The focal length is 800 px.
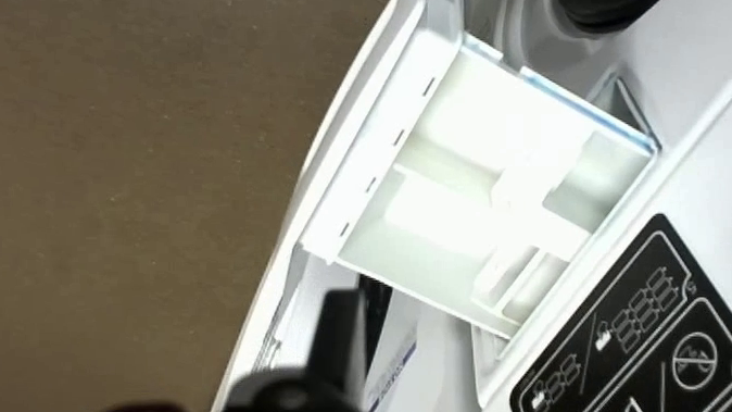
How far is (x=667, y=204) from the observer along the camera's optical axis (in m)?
0.29

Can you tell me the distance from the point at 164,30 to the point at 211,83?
98 millimetres

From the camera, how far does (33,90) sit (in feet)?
4.09

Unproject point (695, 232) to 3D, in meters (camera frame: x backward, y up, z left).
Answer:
(-0.271, -0.009, -0.116)

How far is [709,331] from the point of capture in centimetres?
24.5

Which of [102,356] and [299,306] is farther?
[102,356]

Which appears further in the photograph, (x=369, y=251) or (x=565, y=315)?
(x=369, y=251)

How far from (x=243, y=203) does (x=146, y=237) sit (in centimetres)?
18.2

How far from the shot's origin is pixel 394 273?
369 mm

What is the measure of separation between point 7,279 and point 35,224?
5.29 inches

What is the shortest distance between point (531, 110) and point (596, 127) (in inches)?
1.09

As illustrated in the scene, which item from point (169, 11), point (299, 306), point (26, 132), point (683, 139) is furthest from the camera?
point (26, 132)

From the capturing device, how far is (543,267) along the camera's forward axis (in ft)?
1.14

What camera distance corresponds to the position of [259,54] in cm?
120.0

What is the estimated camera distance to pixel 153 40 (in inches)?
47.20

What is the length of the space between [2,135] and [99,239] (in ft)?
0.72

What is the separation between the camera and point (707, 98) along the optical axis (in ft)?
0.97

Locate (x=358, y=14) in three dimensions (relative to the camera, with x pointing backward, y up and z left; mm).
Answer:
(-1165, 276, 8)

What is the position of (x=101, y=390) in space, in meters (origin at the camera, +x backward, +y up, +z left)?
(-1.539, -0.350, 0.497)

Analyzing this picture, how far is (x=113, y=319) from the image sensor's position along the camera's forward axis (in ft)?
4.76

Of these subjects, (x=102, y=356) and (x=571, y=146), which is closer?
(x=571, y=146)

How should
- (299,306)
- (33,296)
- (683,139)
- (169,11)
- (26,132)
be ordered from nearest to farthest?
(683,139), (299,306), (169,11), (26,132), (33,296)

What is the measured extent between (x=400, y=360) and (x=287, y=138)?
0.79 metres
